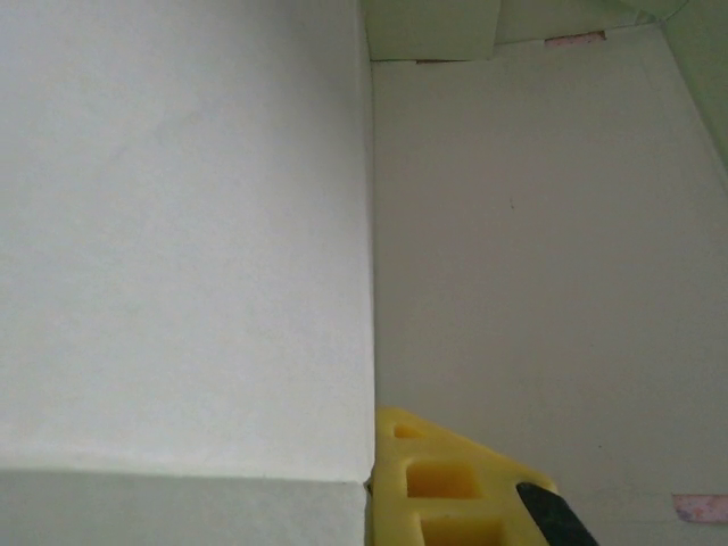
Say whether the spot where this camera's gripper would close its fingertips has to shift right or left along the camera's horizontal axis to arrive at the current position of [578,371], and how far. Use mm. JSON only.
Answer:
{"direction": "right", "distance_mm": 48}

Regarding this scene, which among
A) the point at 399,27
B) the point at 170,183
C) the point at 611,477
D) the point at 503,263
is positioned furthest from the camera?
the point at 399,27

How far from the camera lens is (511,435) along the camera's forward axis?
0.10 metres

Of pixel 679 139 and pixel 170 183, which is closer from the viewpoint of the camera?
pixel 170 183

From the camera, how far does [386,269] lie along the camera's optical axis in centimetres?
11.8

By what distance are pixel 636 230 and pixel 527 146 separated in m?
0.04

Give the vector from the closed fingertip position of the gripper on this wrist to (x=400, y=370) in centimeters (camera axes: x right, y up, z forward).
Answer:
(0.8, 1.1, 1.3)

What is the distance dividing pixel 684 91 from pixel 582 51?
3.4 cm

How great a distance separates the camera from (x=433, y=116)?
0.452 feet

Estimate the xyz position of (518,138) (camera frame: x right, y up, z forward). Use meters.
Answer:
(0.045, 0.040, 0.130)

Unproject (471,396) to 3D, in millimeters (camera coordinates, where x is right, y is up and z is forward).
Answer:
(25, -29, 102)

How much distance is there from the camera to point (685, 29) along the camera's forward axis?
0.14 meters

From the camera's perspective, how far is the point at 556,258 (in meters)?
0.11

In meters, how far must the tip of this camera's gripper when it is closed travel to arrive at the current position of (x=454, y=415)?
0.02

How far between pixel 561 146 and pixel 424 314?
6.4 centimetres

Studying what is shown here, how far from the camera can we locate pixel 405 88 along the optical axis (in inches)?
5.72

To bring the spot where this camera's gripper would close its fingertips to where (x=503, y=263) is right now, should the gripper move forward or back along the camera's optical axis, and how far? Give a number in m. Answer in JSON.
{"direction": "forward", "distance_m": 0.021}

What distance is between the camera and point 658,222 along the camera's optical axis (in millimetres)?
114

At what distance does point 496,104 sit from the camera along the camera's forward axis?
0.14 m

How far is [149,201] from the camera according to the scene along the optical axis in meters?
0.06

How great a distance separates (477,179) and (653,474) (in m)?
0.08

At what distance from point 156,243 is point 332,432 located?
3.7 cm

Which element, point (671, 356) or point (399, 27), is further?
point (399, 27)

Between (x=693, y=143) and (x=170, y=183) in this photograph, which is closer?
(x=170, y=183)

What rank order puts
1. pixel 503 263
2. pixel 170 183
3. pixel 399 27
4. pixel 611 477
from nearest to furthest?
pixel 170 183 < pixel 611 477 < pixel 503 263 < pixel 399 27

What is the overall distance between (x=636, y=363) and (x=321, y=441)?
0.08m

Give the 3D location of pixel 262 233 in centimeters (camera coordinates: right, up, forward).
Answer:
(-1.6, 0.6, 6.8)
